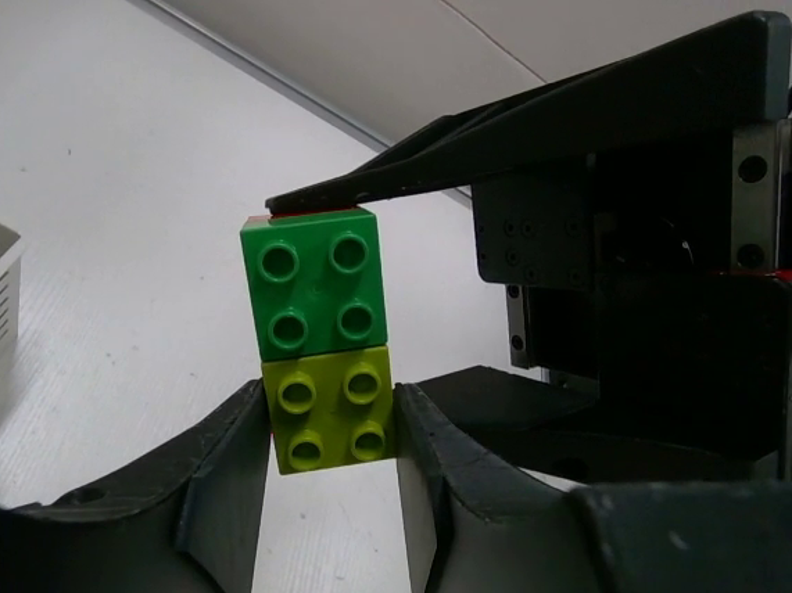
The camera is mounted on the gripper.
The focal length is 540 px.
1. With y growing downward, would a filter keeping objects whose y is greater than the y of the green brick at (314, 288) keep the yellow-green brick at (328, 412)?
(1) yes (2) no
1
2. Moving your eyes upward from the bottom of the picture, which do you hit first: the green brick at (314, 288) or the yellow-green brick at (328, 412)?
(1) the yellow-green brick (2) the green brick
1
